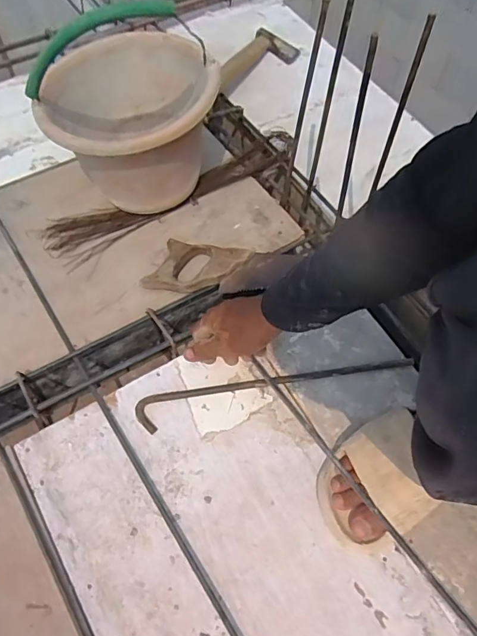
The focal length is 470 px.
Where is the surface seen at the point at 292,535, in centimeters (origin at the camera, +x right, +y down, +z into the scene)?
(6.3, 25.9, 52.8)

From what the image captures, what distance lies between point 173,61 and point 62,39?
0.196m

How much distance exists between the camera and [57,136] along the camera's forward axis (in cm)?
65.9

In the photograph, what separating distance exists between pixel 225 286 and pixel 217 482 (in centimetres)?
27.9

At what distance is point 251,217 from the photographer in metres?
0.787

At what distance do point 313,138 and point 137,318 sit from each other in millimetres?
540

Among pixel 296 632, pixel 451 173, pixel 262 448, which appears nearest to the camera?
pixel 451 173

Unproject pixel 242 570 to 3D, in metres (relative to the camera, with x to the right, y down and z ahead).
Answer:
(0.004, 0.288, 0.501)

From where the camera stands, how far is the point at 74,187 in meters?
0.817

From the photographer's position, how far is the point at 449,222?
0.334 meters

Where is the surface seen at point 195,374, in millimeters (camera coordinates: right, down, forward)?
(-59, 81, 632)

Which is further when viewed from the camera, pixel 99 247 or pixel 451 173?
pixel 99 247

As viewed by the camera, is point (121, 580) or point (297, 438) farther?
point (297, 438)

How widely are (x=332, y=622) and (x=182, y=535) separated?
0.191 metres

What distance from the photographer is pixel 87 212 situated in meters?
0.792

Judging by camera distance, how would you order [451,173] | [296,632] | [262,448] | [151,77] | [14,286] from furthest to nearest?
[151,77], [14,286], [262,448], [296,632], [451,173]

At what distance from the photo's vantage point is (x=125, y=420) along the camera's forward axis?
0.593 m

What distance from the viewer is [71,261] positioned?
2.394 ft

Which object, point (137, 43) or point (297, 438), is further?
point (137, 43)

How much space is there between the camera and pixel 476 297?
0.216m

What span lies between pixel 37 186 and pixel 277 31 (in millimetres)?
650

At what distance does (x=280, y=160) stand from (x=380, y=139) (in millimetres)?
224

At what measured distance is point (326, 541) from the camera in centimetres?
52.5
